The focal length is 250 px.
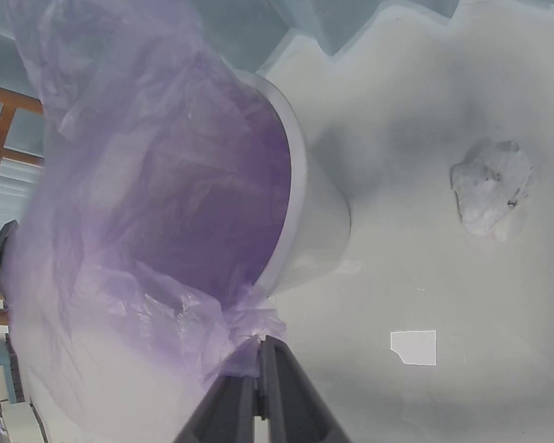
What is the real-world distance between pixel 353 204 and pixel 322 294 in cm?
14.0

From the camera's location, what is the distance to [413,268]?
1.009ft

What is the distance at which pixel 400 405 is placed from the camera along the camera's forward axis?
0.282 m

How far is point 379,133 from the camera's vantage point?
0.350 m

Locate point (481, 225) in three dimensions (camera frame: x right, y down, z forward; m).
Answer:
(0.239, 0.005, 0.245)

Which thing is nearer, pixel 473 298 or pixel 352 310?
pixel 473 298

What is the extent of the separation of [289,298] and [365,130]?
28.8 centimetres

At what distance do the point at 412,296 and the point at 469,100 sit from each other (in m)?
0.288

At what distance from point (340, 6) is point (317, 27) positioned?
47 mm

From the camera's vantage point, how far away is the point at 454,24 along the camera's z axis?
0.958 feet

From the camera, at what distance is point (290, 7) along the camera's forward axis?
0.348m

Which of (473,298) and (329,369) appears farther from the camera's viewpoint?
(329,369)

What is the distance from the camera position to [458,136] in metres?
0.292

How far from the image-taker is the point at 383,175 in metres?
0.342

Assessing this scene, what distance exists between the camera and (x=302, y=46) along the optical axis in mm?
434

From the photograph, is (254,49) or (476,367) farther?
(254,49)

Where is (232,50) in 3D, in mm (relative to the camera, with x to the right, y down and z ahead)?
(-74, -296, 376)

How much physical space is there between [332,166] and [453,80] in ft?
0.763

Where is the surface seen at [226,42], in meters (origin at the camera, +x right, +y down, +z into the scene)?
(-0.082, -0.301, 0.360)

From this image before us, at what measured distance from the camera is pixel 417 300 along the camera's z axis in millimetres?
299

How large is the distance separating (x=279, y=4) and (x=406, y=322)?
547 mm
